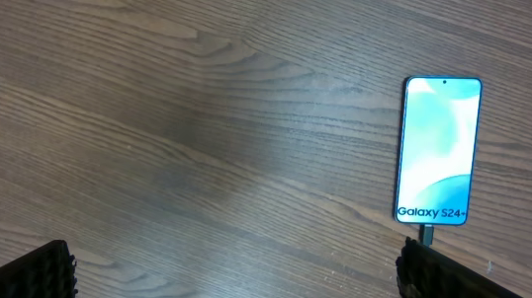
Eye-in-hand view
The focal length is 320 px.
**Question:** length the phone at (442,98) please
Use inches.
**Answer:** 6.2

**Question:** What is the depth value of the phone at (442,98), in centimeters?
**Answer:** 32.8

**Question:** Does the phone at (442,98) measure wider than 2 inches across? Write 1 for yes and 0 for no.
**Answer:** 1

